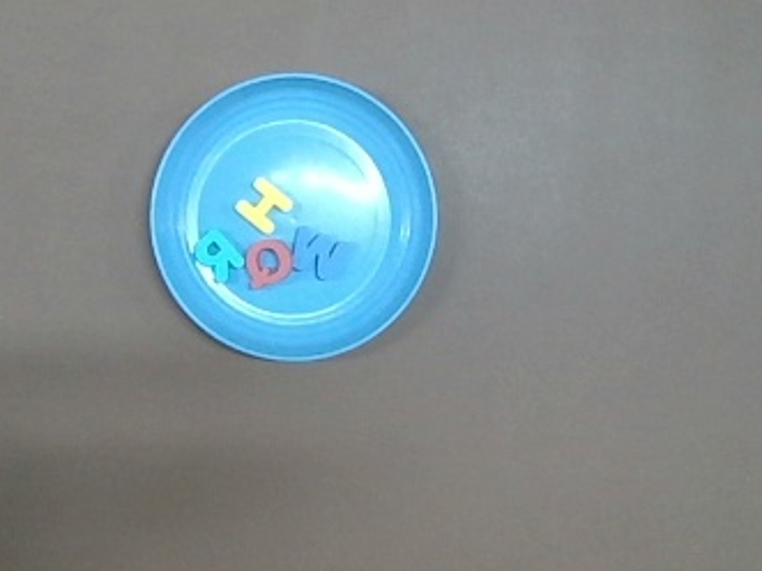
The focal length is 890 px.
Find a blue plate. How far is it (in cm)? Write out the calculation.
Location: (346, 157)
Edges: (148, 218), (438, 218)
Size in the image = 438 - 148 = 290 px
Physical size ≈ 20.0 cm
Depth = focal length × physical size / size in the image = 890 × 20.0 / 290 = 61.4 cm
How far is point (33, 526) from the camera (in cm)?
65.1
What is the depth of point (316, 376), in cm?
64.4
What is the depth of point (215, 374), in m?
0.645
